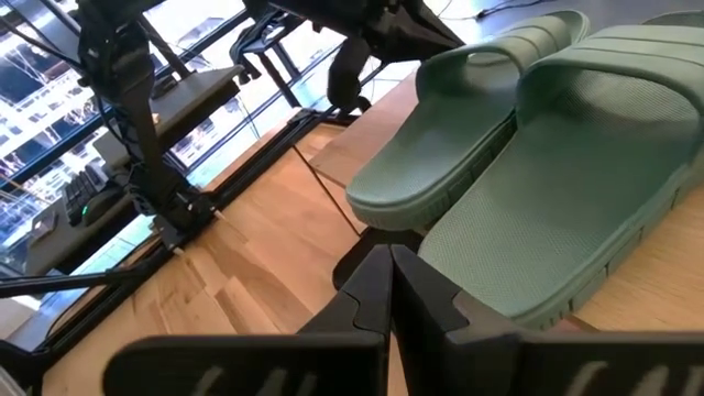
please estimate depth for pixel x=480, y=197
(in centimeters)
approximately 21.7 centimetres
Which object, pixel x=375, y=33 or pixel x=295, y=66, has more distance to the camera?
pixel x=295, y=66
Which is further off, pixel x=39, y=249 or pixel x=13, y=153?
pixel x=13, y=153
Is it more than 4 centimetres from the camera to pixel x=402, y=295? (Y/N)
Y
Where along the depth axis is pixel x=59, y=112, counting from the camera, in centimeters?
approximately 272.5 centimetres
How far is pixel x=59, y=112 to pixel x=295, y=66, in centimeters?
approximately 195.5 centimetres
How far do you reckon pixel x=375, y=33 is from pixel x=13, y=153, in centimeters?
approximately 345.0 centimetres
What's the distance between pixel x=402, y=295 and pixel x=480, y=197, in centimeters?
approximately 14.8 centimetres
